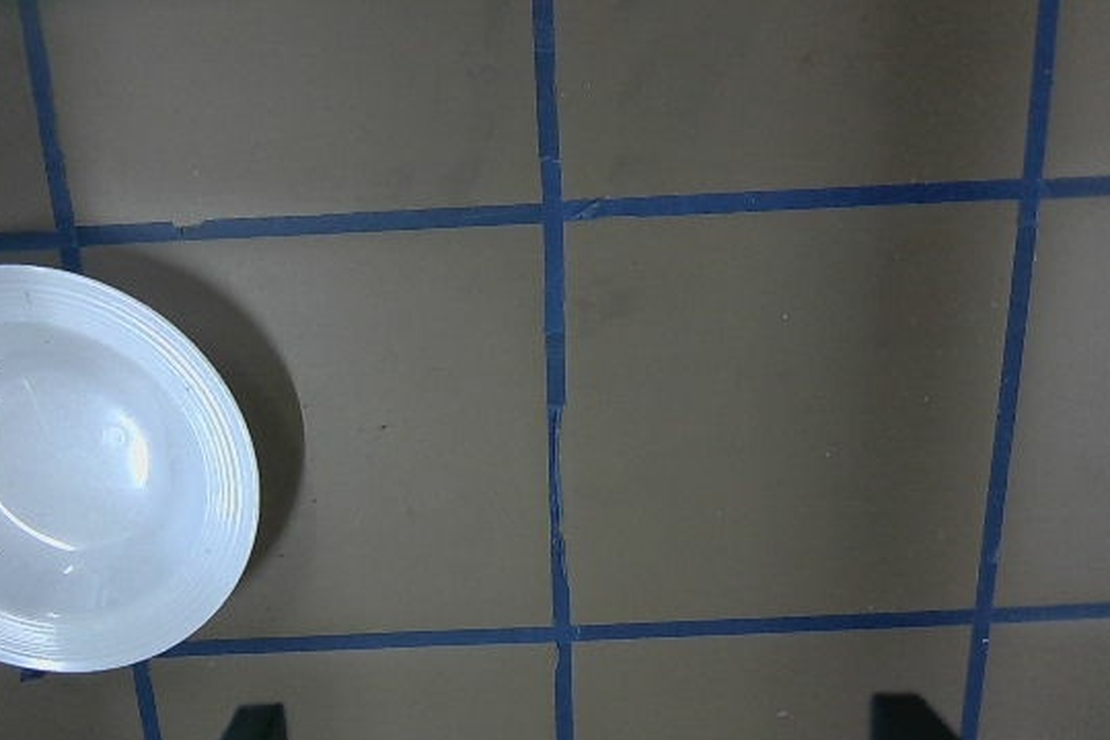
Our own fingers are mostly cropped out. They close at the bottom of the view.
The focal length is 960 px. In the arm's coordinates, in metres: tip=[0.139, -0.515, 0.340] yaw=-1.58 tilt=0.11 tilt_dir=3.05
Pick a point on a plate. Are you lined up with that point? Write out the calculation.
Plate: at (52, 479)
Going straight down, the gripper lands at: (531, 341)
Error right in the image ≈ -0.257 m
Error up in the image ≈ -0.070 m
Image right, in the arm's axes = (cos(yaw), sin(yaw)) = (cos(-1.58), sin(-1.58)) = (-0.009, -1.000)
Image up, in the arm's axes = (-sin(yaw), cos(yaw)) = (1.000, -0.009)
Move = error right · image right + error up · image up = -0.257 · (-0.009, -1.000) + (-0.070) · (1.000, -0.009) = (-0.068, 0.258) m
Goal = tip + move = (0.139, -0.515) + (-0.068, 0.258) = (0.071, -0.257) m
Length of the move = √((-0.068)² + 0.258²) = 0.267 m
Lined up (within 0.02 m)? 0.267 ≥ 0.02, so no
